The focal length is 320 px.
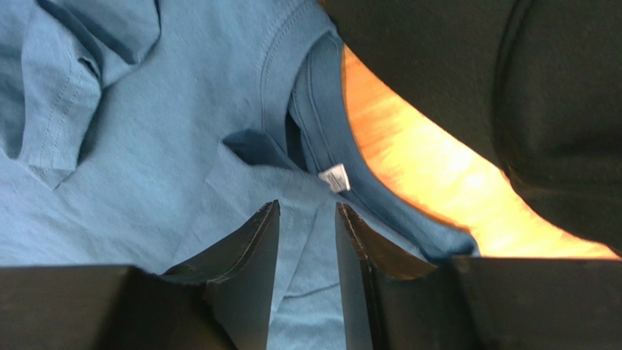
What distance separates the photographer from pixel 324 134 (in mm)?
169

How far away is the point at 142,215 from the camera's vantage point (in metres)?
0.230

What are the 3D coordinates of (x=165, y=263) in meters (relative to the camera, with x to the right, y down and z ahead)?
(-0.111, 0.071, 0.244)

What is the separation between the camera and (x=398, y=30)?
13.0cm

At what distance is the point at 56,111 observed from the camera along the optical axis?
0.182 meters

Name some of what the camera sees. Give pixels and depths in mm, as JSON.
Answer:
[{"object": "black cap", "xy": [555, 109], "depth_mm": 110}]

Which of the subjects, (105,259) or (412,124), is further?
(105,259)

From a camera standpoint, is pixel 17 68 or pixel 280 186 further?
pixel 17 68

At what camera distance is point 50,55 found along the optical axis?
6.82 inches

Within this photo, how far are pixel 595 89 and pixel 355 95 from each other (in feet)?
0.312

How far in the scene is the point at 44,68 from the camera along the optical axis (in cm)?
17.7

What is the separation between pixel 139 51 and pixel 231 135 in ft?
0.234

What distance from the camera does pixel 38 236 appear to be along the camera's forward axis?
0.268m

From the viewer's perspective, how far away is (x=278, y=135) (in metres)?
0.169

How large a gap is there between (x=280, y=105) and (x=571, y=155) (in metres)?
0.121

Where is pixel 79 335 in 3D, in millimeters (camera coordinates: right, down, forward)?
(-22, 16, 30)

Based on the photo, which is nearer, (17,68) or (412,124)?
(412,124)
